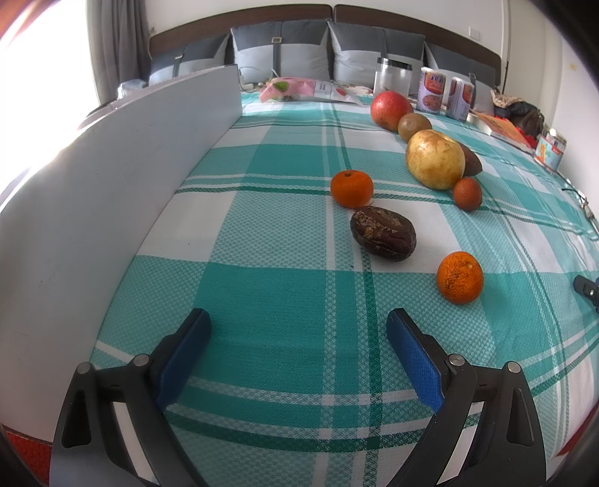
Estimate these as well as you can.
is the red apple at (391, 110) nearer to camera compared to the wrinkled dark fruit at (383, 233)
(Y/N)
N.
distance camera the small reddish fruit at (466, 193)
0.160 metres, roughly.
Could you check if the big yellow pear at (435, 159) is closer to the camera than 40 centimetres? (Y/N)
Y.
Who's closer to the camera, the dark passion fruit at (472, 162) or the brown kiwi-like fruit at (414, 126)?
It looks like the dark passion fruit is nearer.
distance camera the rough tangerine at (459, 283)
It's about 0.105 metres away.
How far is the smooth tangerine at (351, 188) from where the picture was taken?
About 0.162 metres from the camera.
